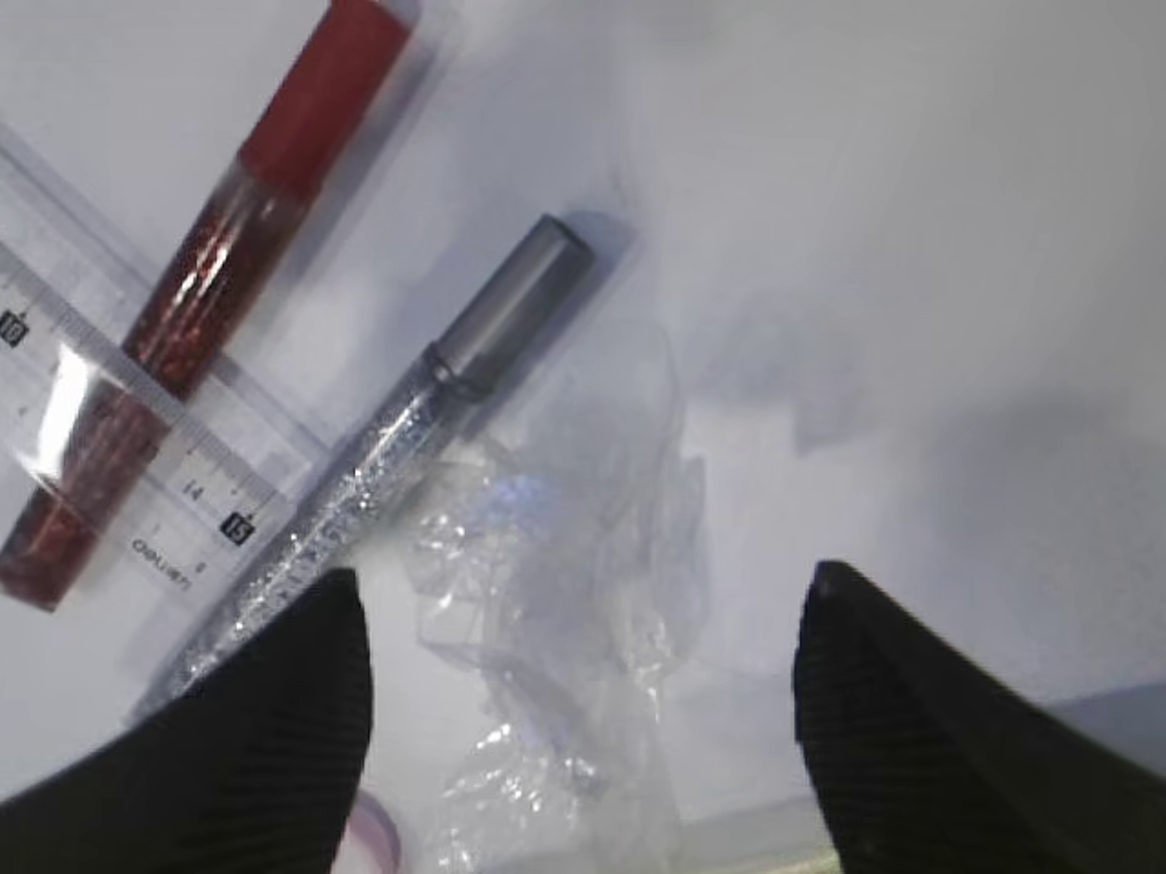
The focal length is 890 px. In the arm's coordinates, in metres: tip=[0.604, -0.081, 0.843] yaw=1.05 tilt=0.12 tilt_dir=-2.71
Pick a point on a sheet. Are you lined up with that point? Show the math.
Sheet: at (549, 548)
Spot straight below the gripper: (598, 450)
Gap right in the picture ≈ -0.010 m
Gap up in the picture ≈ -0.021 m
Picture right, in the arm's axes = (cos(yaw), sin(yaw)) = (cos(1.05), sin(1.05)) = (0.498, 0.867)
Picture up, in the arm's axes = (-sin(yaw), cos(yaw)) = (-0.867, 0.498)
Move = gap right * picture right + gap up * picture up = -0.010 * (0.498, 0.867) + (-0.021) * (-0.867, 0.498) = (0.013, -0.019) m
New position = tip + move = (0.604, -0.081) + (0.013, -0.019) = (0.617, -0.100) m
Distance to move = sqrt(0.013^2 + (-0.019)^2) = 0.023 m
Lined up (within 0.02 m)? 0.023 >= 0.02, so no
